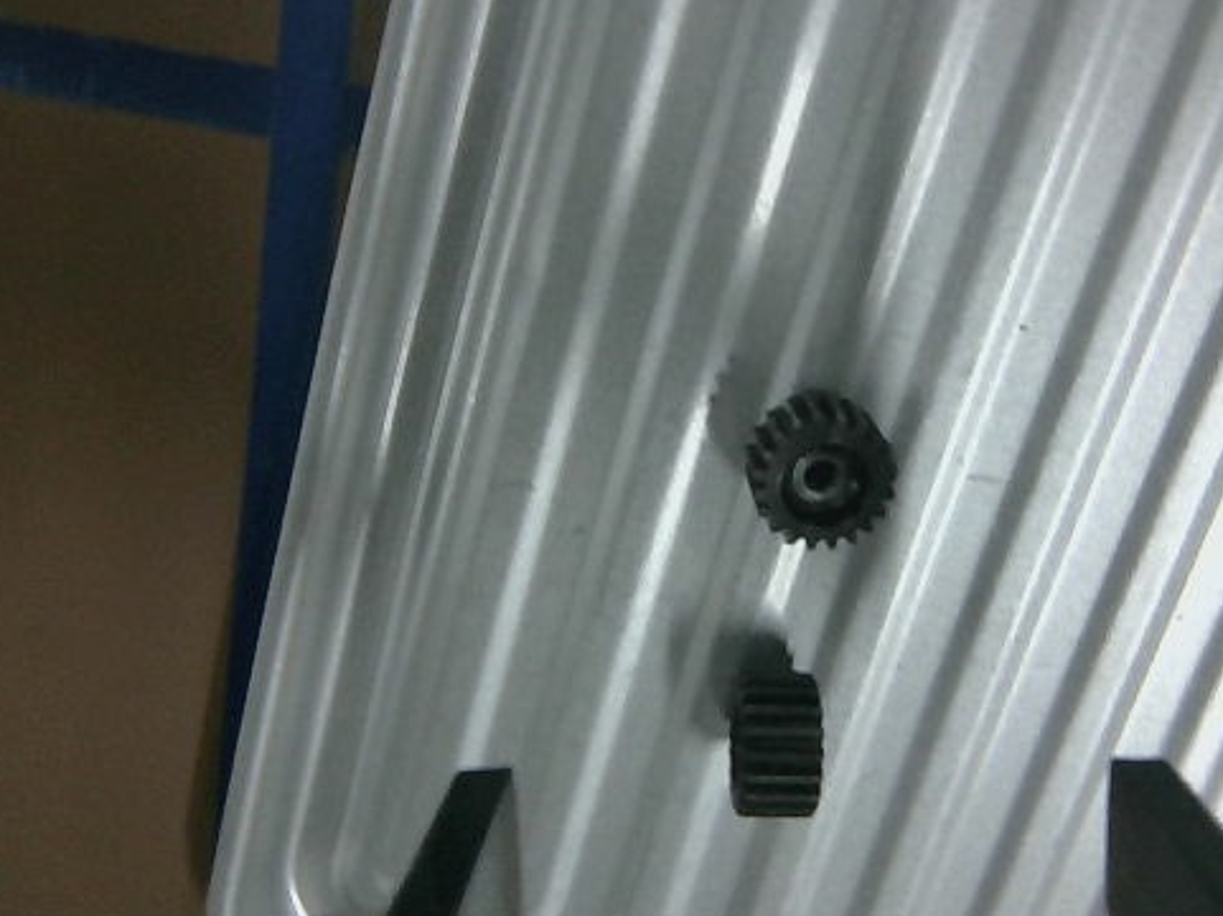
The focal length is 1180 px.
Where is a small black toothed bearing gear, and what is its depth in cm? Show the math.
Position in the image: (819, 456)
Edges: (777, 408), (859, 531)
Apparent span = √((859 - 777)² + (531 - 408)²) = 148 px
Actual span ≈ 2.1 cm
Depth = focal length · actual span / apparent span = 1180 · 2.1 / 148 = 16.7 cm
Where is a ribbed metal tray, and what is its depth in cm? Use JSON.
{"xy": [1066, 115], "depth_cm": 16.8}
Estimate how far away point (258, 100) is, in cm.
16.8
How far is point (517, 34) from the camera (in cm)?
16.4
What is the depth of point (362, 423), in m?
0.175
